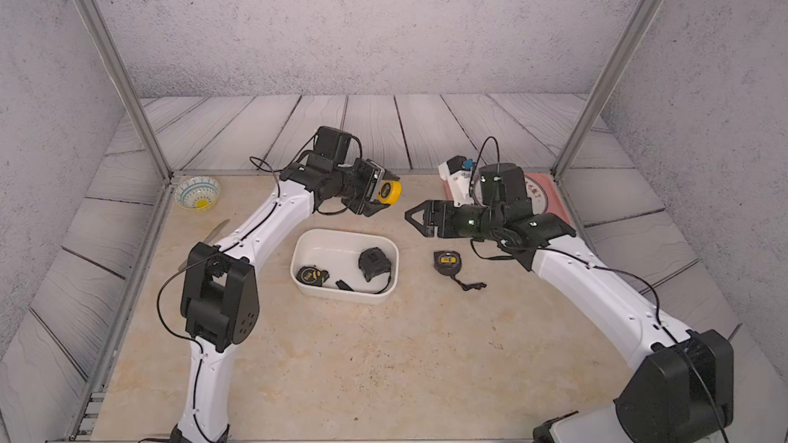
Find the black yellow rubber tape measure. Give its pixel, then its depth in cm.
(311, 275), 97.6 cm
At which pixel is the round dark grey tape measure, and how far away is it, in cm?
(448, 263), 99.3 cm
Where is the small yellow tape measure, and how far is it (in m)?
(389, 192), 0.863 m
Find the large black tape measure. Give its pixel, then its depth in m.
(372, 263), 0.994 m
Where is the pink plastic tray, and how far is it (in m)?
(554, 206), 1.142 m
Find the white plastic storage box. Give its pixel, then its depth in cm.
(338, 252), 105.5 cm
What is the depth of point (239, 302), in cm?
53.7
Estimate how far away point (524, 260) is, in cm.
59.3
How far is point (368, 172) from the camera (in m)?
0.81
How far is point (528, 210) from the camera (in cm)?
64.0
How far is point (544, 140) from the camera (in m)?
1.20
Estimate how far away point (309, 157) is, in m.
0.75
